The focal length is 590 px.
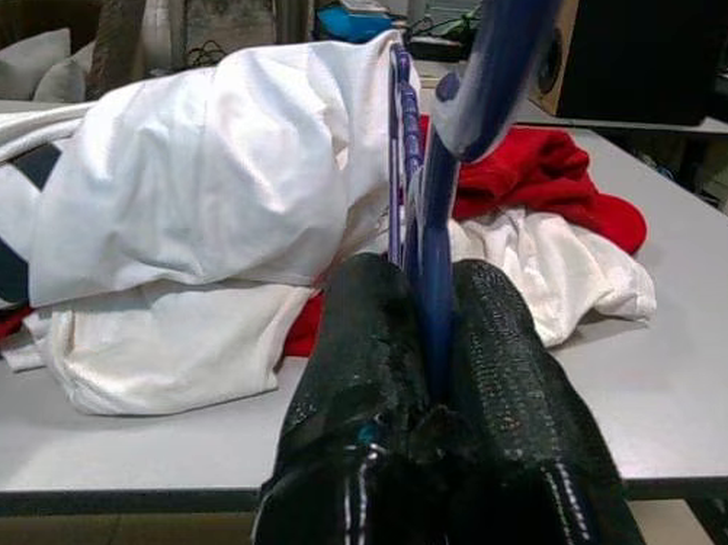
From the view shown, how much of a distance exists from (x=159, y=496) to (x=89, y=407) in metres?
0.069

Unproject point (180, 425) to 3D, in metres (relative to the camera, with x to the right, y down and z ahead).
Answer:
(-0.095, 0.079, 0.314)

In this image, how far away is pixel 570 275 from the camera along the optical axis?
1.254 feet

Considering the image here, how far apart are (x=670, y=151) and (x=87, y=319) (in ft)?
3.526

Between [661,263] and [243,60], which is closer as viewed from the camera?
[243,60]

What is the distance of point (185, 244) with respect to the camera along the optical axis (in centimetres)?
33.1

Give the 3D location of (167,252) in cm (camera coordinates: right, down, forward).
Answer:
(-10.9, -1.1, 33.1)

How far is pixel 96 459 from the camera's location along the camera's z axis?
0.290 meters

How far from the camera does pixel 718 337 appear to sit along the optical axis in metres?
0.422

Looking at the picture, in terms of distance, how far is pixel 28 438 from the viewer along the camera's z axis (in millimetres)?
300

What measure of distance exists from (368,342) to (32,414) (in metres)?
0.307

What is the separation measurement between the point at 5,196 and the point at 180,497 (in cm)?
18.5

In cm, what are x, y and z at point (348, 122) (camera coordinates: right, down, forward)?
(-1.0, -8.6, 33.9)

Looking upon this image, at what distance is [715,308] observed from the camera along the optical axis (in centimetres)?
45.7

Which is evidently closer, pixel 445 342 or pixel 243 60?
pixel 445 342

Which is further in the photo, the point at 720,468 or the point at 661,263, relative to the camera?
the point at 661,263

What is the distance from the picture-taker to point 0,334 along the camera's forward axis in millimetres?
339

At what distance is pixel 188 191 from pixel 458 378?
0.284m

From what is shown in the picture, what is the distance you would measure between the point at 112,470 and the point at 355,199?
0.183 metres

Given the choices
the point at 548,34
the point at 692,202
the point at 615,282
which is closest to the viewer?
the point at 548,34

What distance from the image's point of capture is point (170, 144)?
32.5 centimetres

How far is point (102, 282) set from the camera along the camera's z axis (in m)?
0.328

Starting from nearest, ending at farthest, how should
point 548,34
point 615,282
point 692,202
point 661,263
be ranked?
point 548,34
point 615,282
point 661,263
point 692,202
